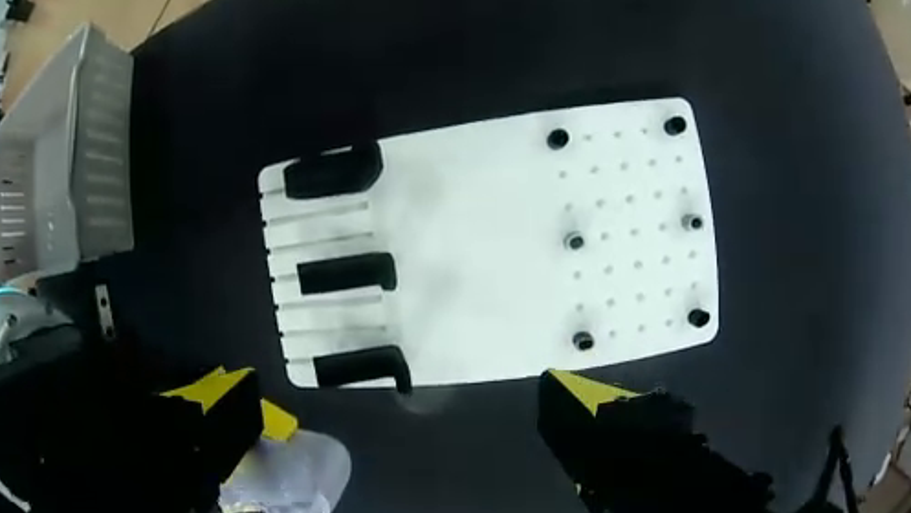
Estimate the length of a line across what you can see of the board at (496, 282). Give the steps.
Physical span: about 15.7 cm
Opposite edges: (471, 123), (512, 379)
Span in pixels = sqrt((512 - 471)^2 + (379 - 123)^2) = 259 px
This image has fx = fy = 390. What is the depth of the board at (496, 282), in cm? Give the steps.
Distance from the camera = focal length * physical span / span in pixels = 390 * 15.7 / 259 = 23.6 cm
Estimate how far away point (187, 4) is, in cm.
118.3
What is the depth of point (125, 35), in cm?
127.6
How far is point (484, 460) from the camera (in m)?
0.24
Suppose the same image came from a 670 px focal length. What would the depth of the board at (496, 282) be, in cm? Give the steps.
Distance from the camera = focal length * physical span / span in pixels = 670 * 15.7 / 259 = 40.6 cm
